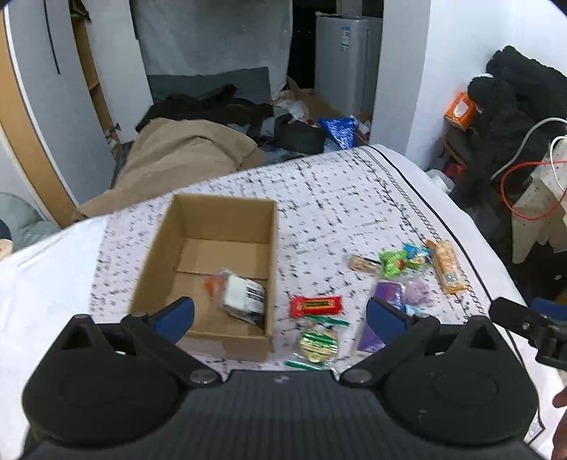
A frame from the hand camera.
1. what's the real distance point (117, 151) to point (196, 23)
In cm, please.
103.3
2. Depth to point (380, 21), please. In cm, please.
93.5
3. between point (117, 151) and point (413, 216) which is further from camera
point (117, 151)
4. Please report the distance between the lens and point (399, 82). In cm, please.
77.2
5. Point (268, 167) — depth, in cm?
55.7
6. I'd like the distance from the camera to point (476, 208). In cm, please.
71.2
7. Is point (196, 23) in excess of 300 centimeters from the lens? Return a boolean.
False
